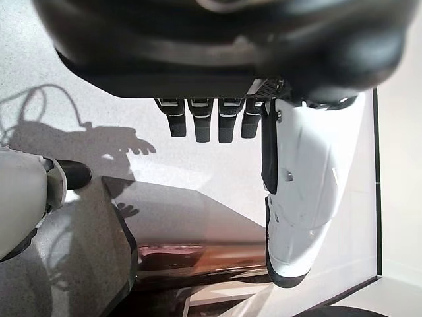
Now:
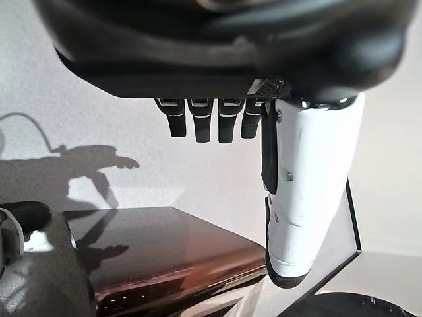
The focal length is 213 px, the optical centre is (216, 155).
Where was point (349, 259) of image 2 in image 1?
[367, 282]
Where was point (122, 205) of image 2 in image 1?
[153, 180]
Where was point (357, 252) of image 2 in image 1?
[377, 277]
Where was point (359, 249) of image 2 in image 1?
[379, 274]
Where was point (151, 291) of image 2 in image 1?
[184, 258]
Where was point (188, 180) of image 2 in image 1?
[217, 168]
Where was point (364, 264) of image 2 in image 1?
[383, 290]
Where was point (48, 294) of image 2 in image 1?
[77, 249]
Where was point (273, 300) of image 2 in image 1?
[281, 304]
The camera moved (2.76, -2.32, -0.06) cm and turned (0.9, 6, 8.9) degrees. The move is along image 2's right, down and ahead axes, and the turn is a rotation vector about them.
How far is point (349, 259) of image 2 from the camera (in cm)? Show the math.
In image 1: (367, 282)
Lens distortion: small
With the camera's turn undone = (367, 282) rotated by (-0.9, -6, -8.9) degrees = (353, 256)
Shift in x = 353 - 349 = 4 px, too small to triangulate
Estimated depth ≈ 142.6 cm
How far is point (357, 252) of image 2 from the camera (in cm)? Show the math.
In image 1: (377, 277)
Lens distortion: small
With the camera's turn undone = (377, 277) rotated by (-0.9, -6, -8.9) degrees = (361, 249)
Shift in x = 361 - 357 = 4 px, too small to triangulate
Estimated depth ≈ 154.7 cm
